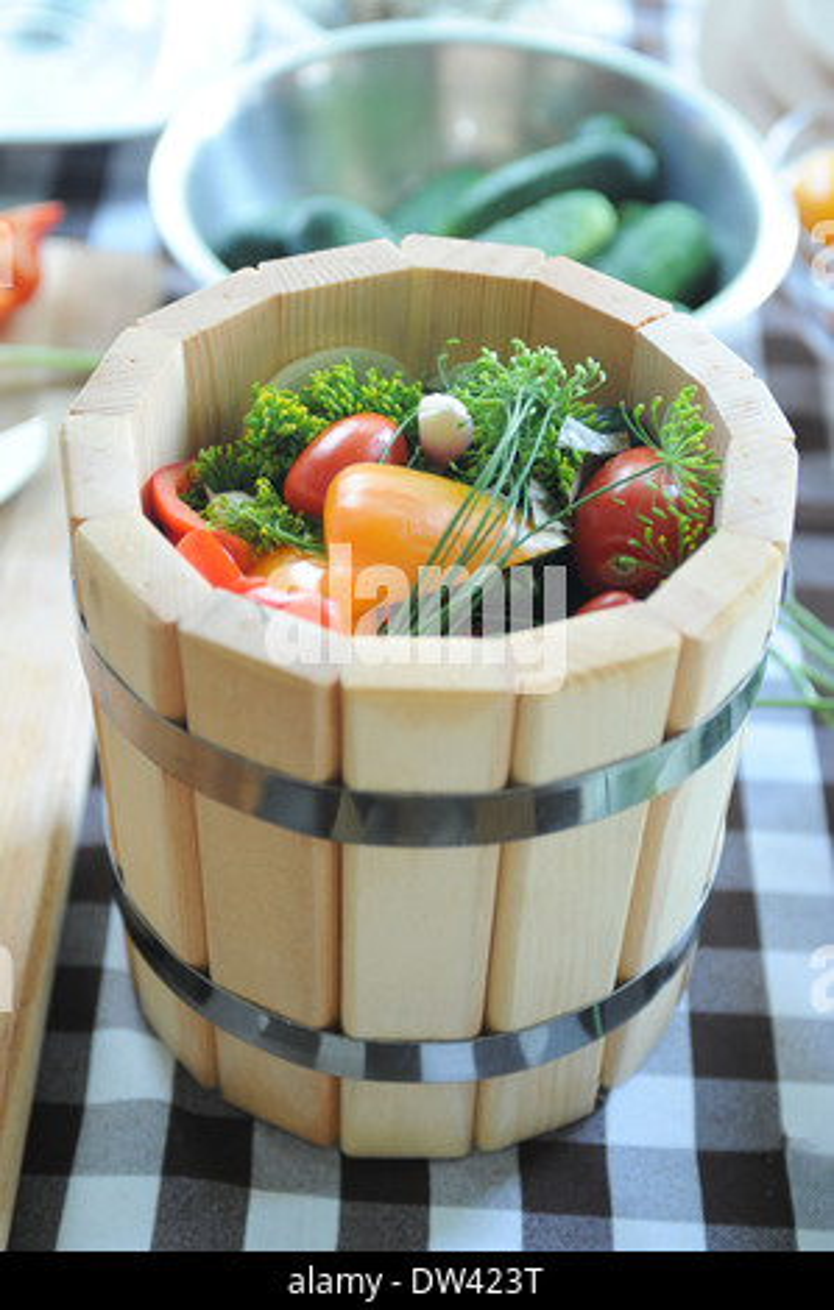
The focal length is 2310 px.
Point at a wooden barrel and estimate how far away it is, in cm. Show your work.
Pixel: (414, 773)
Edge pixels: (405, 246), (422, 1149)
Apparent size = √((422 - 405)² + (1149 - 246)²) = 903 px
Real size ≈ 26.7 cm
Depth = focal length × real size / apparent size = 2310 × 26.7 / 903 = 68.3 cm
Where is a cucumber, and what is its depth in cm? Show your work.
Pixel: (559, 176)
Edge pixels: (450, 213), (654, 151)
Apparent size = √((654 - 450)² + (213 - 151)²) = 213 px
Real size ≈ 9.5 cm
Depth = focal length × real size / apparent size = 2310 × 9.5 / 213 = 103.0 cm
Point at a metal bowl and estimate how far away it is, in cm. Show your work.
Pixel: (450, 121)
Edge pixels: (171, 121), (762, 154)
Apparent size = √((762 - 171)² + (154 - 121)²) = 592 px
Real size ≈ 28.1 cm
Depth = focal length × real size / apparent size = 2310 × 28.1 / 592 = 109.6 cm
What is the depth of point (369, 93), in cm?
110.9
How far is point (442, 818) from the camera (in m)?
0.64
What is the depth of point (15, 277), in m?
1.04
